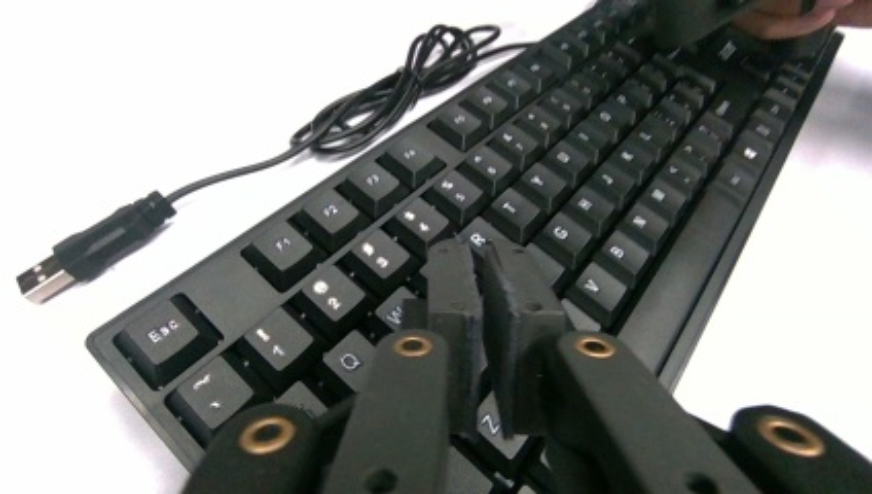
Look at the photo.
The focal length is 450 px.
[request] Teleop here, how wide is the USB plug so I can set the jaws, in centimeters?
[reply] 1.3 centimeters.
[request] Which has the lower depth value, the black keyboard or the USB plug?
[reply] The USB plug.
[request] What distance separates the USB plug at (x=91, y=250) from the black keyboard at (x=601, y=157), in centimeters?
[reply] 18.4 centimeters.
